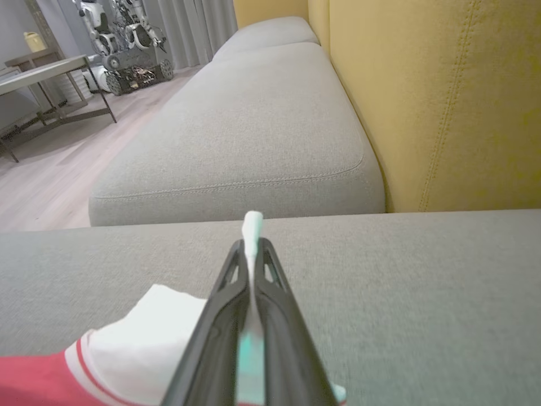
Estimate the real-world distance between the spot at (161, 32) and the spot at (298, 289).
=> 348.8 centimeters
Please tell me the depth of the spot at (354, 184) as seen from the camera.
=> 45.9 centimeters
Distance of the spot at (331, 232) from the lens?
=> 28.8 centimeters
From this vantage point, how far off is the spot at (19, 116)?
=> 208.3 centimeters
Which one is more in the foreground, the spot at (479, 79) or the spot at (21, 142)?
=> the spot at (479, 79)
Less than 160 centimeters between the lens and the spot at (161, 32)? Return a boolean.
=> false
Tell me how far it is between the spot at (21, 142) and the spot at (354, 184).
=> 276.8 centimeters
